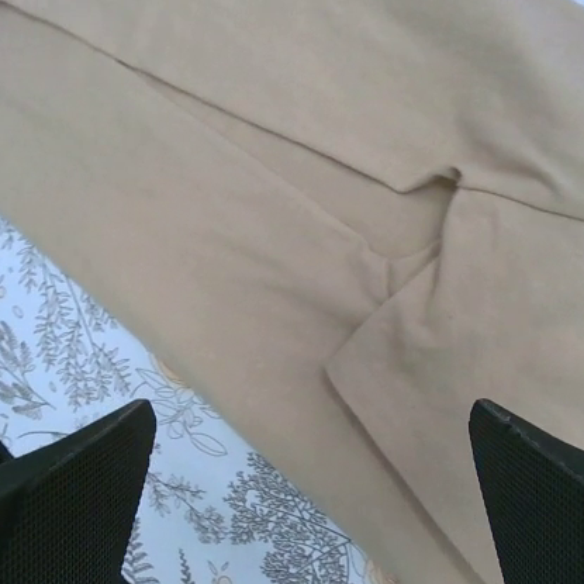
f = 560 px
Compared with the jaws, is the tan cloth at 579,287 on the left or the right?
Confirmed: right.
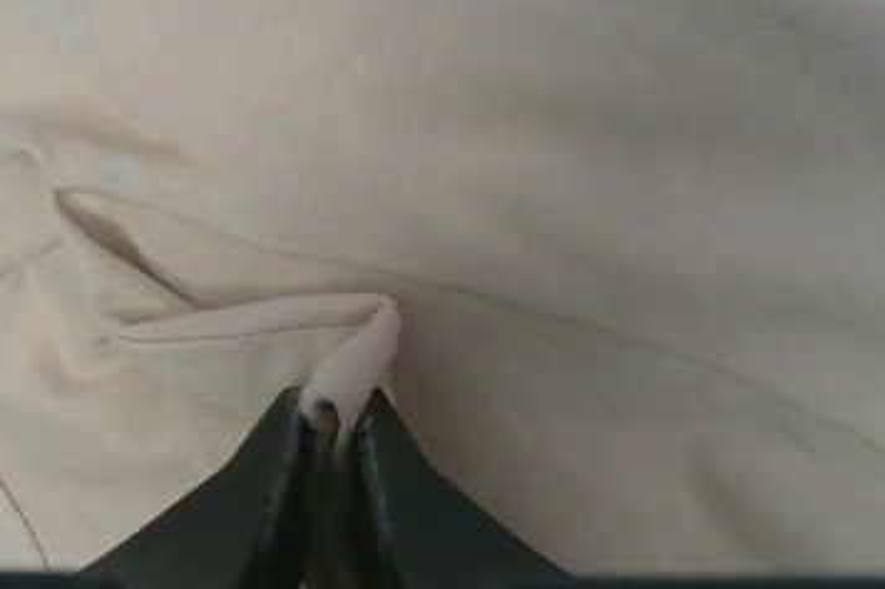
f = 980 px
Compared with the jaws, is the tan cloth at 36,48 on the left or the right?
Confirmed: left.
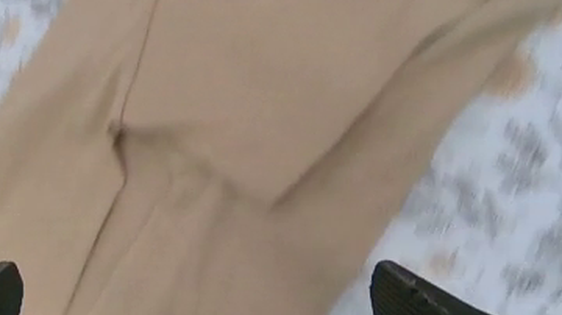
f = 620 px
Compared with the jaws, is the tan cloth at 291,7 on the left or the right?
Confirmed: right.
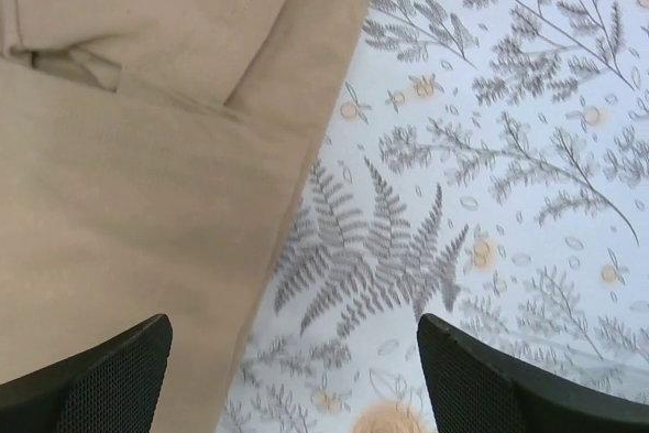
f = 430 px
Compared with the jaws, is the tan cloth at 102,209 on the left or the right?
Confirmed: left.
